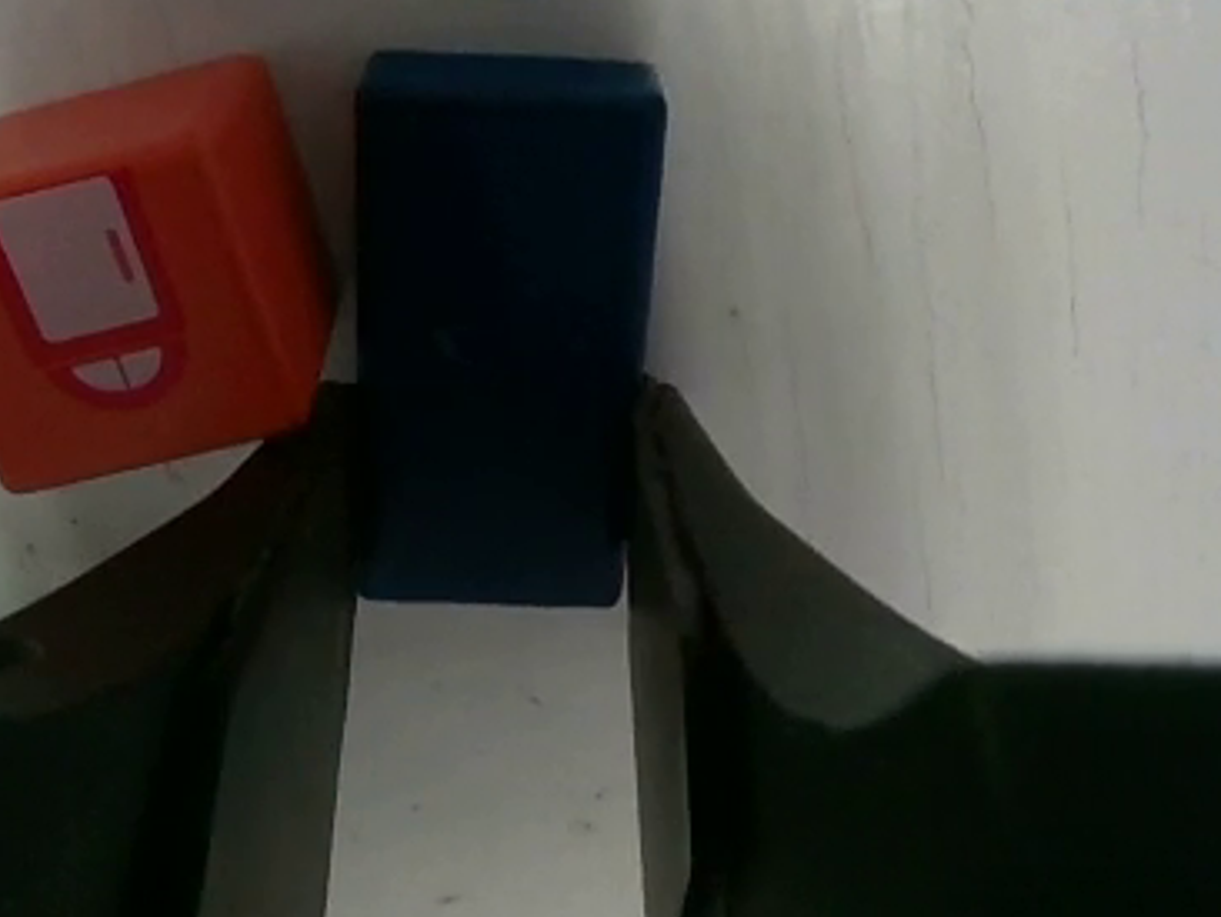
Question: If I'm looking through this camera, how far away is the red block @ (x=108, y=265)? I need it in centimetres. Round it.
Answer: Along the camera's viewing axis, the red block @ (x=108, y=265) is 11 centimetres out.

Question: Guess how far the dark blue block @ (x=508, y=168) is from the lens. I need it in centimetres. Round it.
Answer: The camera is separated from the dark blue block @ (x=508, y=168) by 12 centimetres.

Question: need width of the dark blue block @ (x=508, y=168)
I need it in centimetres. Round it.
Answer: The dark blue block @ (x=508, y=168) measures 3 centimetres across.

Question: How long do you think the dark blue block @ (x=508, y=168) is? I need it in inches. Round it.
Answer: At full length, the dark blue block @ (x=508, y=168) measures close to 2 inches.

